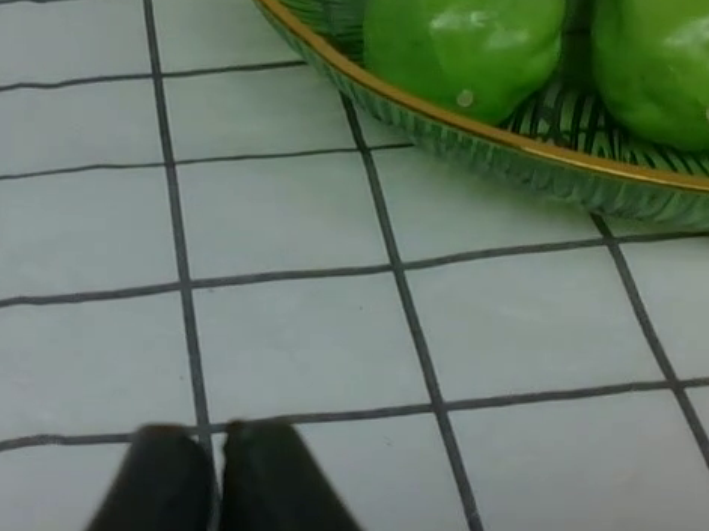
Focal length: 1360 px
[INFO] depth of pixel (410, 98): 291 millimetres.
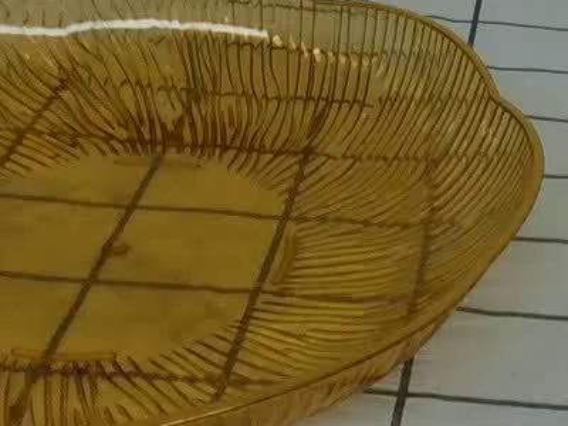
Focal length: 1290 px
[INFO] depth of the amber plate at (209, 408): 296 millimetres.
